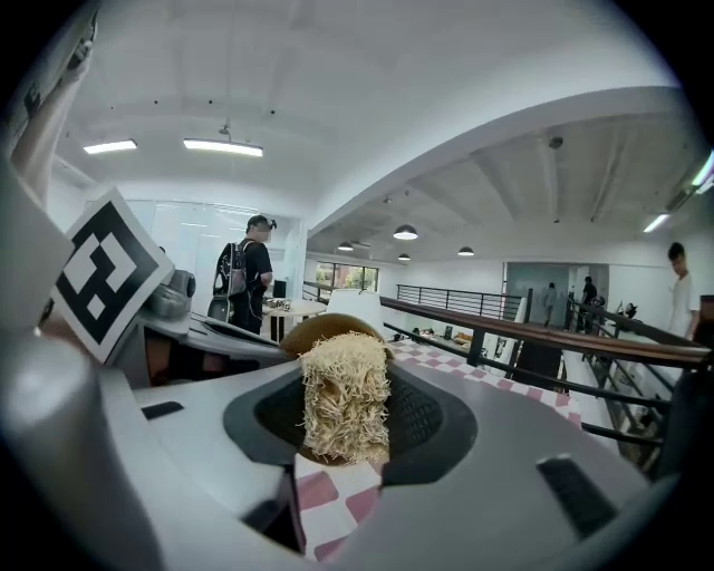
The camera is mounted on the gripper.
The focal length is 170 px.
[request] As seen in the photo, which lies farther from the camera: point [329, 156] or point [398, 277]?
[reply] point [398, 277]
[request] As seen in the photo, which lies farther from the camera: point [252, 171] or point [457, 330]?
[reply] point [457, 330]
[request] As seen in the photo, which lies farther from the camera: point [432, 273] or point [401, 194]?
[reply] point [432, 273]
